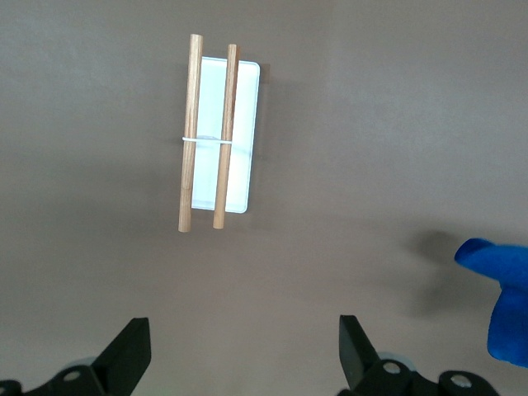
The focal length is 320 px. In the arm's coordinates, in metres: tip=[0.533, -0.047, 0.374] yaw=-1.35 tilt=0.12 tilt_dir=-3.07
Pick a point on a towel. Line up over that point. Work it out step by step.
Towel: at (503, 305)
Where the gripper would land: (264, 191)
Gap right in the picture ≈ 0.301 m
Gap up in the picture ≈ -0.122 m
Picture right, in the arm's axes = (cos(yaw), sin(yaw)) = (cos(-1.35), sin(-1.35)) = (0.219, -0.976)
Picture up, in the arm's axes = (-sin(yaw), cos(yaw)) = (0.976, 0.219)
Move = gap right × picture right + gap up × picture up = 0.301 × (0.219, -0.976) + (-0.122) × (0.976, 0.219) = (-0.053, -0.320) m
Goal = tip + move = (0.533, -0.047) + (-0.053, -0.320) = (0.480, -0.367) m
Distance to move = √((-0.053)² + (-0.320)²) = 0.324 m
Lined up before moving (within 0.02 m)? 0.324 ≥ 0.02, so no
